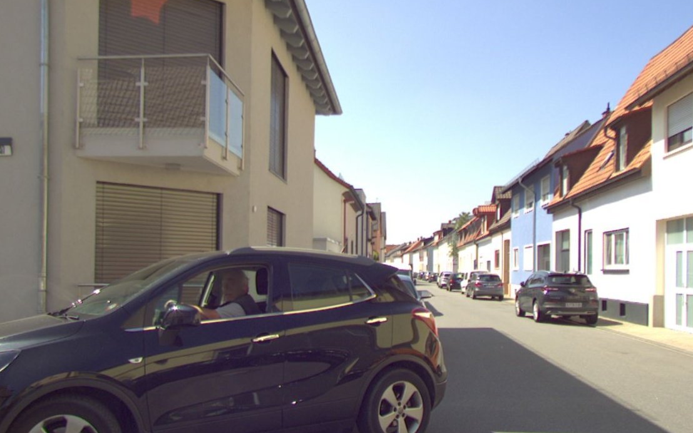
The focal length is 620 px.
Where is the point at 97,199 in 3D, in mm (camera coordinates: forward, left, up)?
(8193, 3327, 218)

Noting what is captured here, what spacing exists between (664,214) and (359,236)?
23.3 m

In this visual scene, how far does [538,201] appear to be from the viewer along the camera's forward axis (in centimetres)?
3269

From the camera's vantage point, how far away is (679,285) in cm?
1725

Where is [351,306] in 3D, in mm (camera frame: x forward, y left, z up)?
(5315, -36, -751)

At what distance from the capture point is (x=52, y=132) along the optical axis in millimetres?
7815

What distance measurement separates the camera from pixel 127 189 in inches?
334

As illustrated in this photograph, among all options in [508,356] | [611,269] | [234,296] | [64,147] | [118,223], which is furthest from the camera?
[611,269]

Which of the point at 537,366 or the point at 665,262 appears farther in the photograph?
the point at 665,262

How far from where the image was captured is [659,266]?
1799 centimetres

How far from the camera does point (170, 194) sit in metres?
8.95

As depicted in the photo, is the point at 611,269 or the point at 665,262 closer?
the point at 665,262

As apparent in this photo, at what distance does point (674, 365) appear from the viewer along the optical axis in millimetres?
10984

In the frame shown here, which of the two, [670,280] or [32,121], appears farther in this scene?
[670,280]

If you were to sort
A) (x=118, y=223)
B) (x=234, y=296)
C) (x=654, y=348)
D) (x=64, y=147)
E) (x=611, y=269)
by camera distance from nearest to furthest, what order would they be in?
(x=234, y=296)
(x=64, y=147)
(x=118, y=223)
(x=654, y=348)
(x=611, y=269)

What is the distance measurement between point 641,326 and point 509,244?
2482cm

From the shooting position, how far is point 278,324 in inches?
181

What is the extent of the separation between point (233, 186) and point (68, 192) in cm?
250

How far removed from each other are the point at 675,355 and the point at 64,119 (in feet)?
38.4

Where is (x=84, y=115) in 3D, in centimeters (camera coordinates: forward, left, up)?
(808, 343, 129)

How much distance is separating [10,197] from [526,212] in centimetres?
3178

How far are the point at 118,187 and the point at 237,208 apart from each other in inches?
72.7

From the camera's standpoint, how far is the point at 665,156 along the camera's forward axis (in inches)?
696
